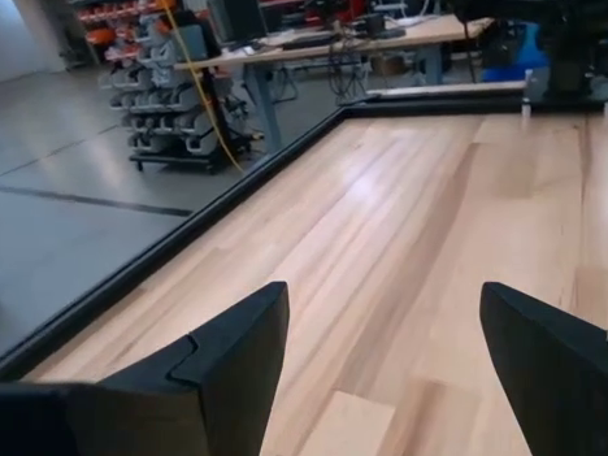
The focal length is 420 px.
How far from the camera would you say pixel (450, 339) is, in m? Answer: 0.286 meters
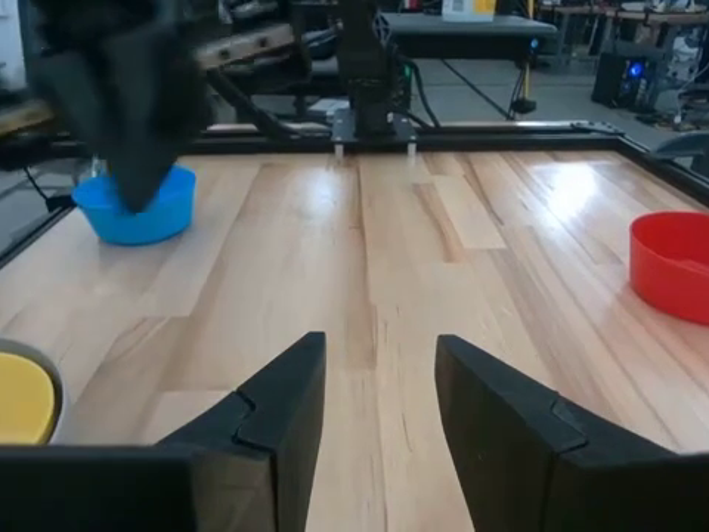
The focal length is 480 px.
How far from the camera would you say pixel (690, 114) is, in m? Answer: 3.756 meters
